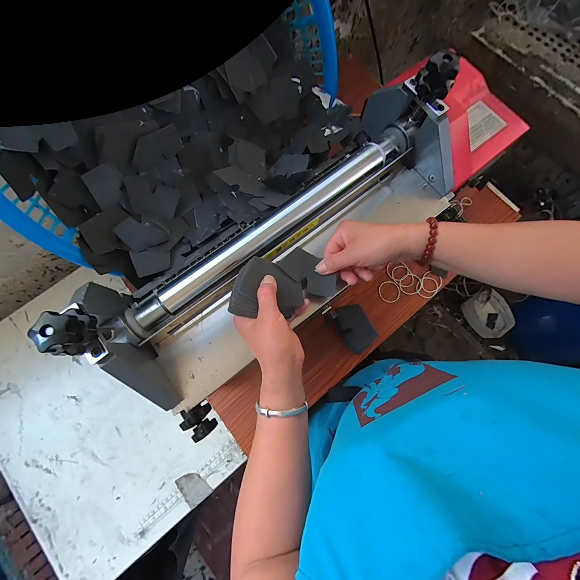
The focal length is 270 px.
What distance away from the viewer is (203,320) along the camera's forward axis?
385mm

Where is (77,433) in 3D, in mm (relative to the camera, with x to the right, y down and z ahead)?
(-414, 279, 523)

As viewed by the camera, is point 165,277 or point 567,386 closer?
point 567,386

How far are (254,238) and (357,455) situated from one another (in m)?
0.280

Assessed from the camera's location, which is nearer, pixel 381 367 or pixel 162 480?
pixel 381 367

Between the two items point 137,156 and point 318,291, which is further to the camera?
point 137,156

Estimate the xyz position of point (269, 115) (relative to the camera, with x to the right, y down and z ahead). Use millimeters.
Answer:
(-38, -319, 492)

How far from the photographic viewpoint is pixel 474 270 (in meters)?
0.301

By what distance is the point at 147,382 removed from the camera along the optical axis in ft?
1.094

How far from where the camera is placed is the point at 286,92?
48.7 centimetres

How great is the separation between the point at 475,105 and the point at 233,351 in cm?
58.9

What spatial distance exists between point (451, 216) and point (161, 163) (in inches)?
19.50

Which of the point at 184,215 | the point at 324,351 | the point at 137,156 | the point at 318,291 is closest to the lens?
the point at 318,291

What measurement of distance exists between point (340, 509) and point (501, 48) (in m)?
0.982

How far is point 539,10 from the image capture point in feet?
2.117

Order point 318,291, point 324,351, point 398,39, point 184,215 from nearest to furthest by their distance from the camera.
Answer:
point 318,291
point 184,215
point 324,351
point 398,39

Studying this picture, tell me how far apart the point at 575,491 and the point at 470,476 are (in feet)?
0.147

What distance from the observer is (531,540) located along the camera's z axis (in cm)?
12.7

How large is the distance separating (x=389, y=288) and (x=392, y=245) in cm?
31.1

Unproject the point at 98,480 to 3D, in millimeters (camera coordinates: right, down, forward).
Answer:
(-363, 361, 509)

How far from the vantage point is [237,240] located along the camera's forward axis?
0.372 m

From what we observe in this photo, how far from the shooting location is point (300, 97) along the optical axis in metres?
0.499

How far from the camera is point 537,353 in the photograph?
3.761 ft
